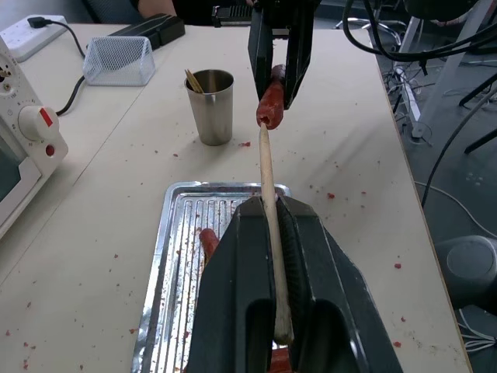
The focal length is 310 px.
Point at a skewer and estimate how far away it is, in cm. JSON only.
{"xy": [267, 171], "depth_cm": 11.1}
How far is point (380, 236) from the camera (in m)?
0.29
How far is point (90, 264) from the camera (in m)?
0.29
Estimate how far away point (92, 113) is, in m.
0.47
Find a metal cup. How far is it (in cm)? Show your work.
Position in the image: (213, 105)
Edges: (208, 69), (208, 144)
Size in the image = 144 - 69 = 75 px
True size ~ 9.4 cm
Distance = focal length * true size / size in the image = 310 * 9.4 / 75 = 38.9 cm
